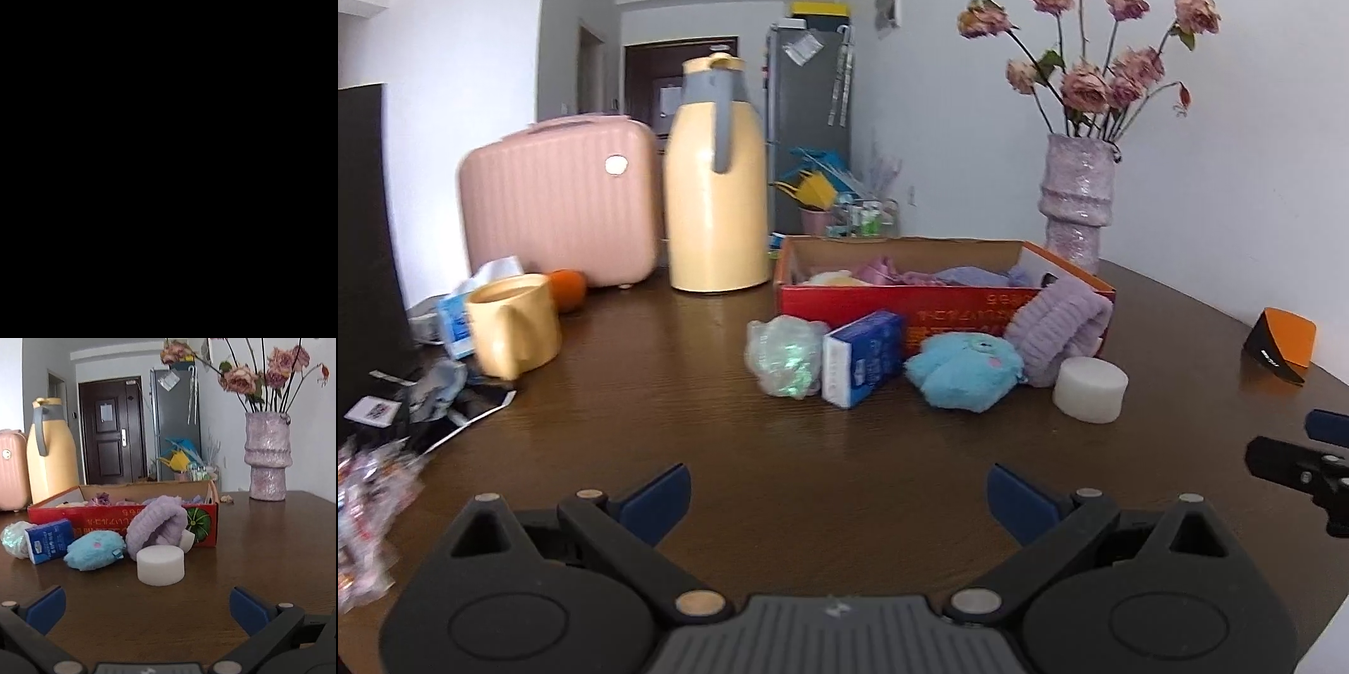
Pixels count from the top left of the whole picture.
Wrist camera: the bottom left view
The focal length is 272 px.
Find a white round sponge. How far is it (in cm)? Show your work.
Position in the image: (160, 560)
Edges: (137, 566), (184, 564)
Span in pixels = sqrt((184 - 137)^2 + (566 - 564)^2) = 47 px
Real span: about 5.5 cm
Distance from the camera = focal length * real span / span in pixels = 272 * 5.5 / 47 = 31.8 cm
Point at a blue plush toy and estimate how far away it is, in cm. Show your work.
Position in the image: (96, 549)
Edges: (66, 563), (122, 538)
Span in pixels = sqrt((122 - 66)^2 + (563 - 538)^2) = 61 px
Real span: about 8.5 cm
Distance from the camera = focal length * real span / span in pixels = 272 * 8.5 / 61 = 37.9 cm
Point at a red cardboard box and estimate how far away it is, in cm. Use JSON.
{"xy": [111, 518], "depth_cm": 41.7}
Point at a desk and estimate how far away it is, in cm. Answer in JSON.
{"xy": [276, 553], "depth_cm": 36.7}
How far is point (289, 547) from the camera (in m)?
0.38
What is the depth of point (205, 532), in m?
0.40
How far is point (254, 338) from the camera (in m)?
1.03
